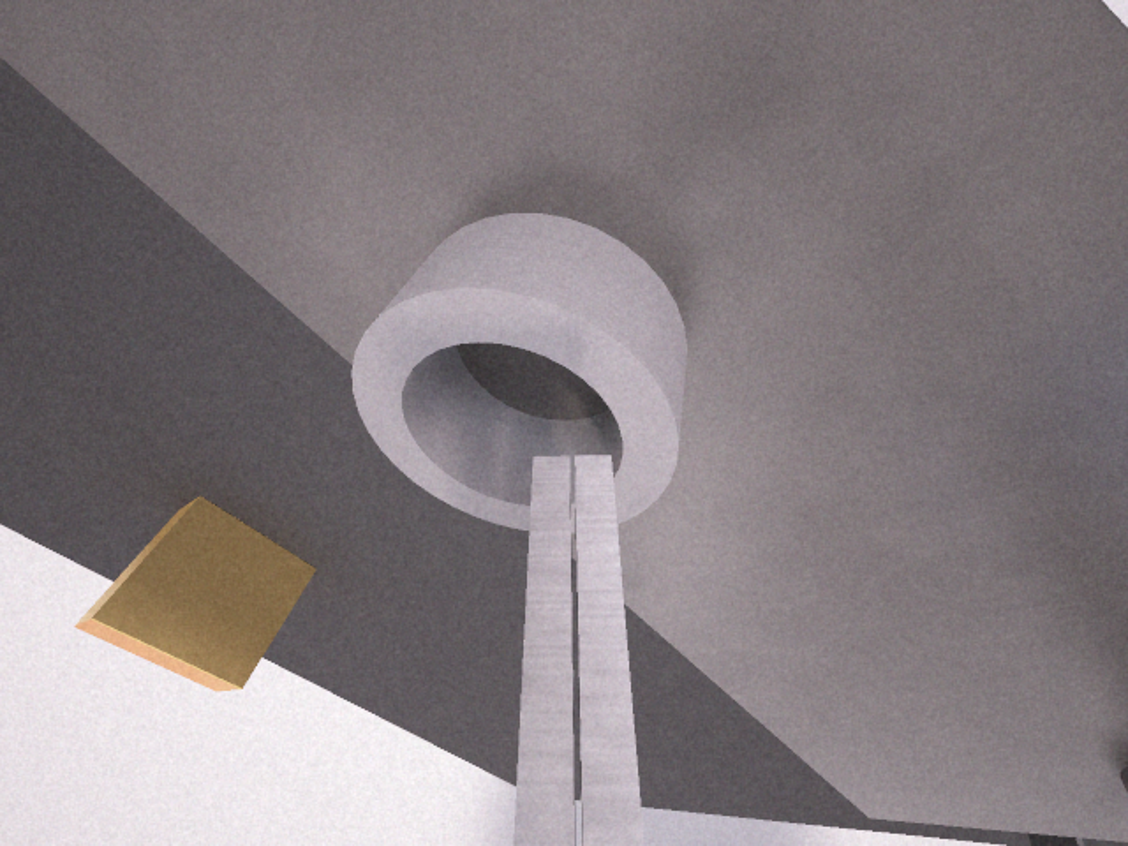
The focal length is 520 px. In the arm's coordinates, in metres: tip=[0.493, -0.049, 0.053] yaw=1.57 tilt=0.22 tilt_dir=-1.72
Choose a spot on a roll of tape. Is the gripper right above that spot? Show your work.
Roll of tape: pixel (550, 312)
Going straight down, the gripper lands at: (609, 350)
Offset right in the picture ≈ -0.016 m
Offset up in the picture ≈ 0.010 m
Picture right, in the arm's axes = (cos(yaw), sin(yaw)) = (cos(1.57), sin(1.57)) = (0.001, 1.000)
Picture up, in the arm's axes = (-sin(yaw), cos(yaw)) = (-1.000, 0.001)
Move = offset right × picture right + offset up × picture up = -0.016 × (0.001, 1.000) + 0.010 × (-1.000, 0.001) = (-0.010, -0.016) m
New position = tip + move = (0.493, -0.049) + (-0.010, -0.016) = (0.483, -0.065) m
Distance to move = √((-0.010)² + (-0.016)²) = 0.019 m
Lined up (within 0.02 m)? 0.019 < 0.02, so yes
